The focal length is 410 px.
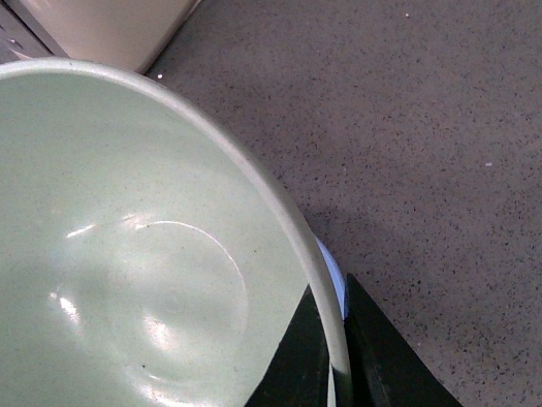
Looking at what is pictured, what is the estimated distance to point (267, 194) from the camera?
77 millimetres

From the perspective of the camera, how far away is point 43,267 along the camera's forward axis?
0.15m

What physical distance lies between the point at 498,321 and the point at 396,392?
0.26m

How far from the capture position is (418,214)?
1.023ft

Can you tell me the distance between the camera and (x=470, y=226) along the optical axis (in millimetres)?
302

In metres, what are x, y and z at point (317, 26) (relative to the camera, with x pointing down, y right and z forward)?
(-0.174, 0.046, 0.395)

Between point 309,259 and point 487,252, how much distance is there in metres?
0.26

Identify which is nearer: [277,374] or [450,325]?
[277,374]

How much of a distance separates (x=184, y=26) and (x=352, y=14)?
0.565ft

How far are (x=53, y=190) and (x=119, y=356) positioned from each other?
0.206 ft

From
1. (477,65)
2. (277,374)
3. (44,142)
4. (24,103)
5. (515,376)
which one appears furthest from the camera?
(477,65)

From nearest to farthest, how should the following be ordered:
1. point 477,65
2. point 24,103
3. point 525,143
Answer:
point 24,103, point 525,143, point 477,65

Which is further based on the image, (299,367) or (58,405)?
(58,405)

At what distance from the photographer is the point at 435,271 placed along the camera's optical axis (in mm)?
294

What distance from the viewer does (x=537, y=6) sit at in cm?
36.2

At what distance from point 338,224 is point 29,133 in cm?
23.8

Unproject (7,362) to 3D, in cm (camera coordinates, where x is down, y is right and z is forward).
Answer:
(5.3, -8.8, 14.2)

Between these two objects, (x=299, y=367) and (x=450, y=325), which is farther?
(x=450, y=325)

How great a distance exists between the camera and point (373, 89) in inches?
14.14

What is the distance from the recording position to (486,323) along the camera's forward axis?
276mm

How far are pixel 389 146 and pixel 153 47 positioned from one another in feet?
0.78

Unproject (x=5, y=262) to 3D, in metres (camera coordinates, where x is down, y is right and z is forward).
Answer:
(0.020, -0.089, 0.142)

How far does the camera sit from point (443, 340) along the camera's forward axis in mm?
277
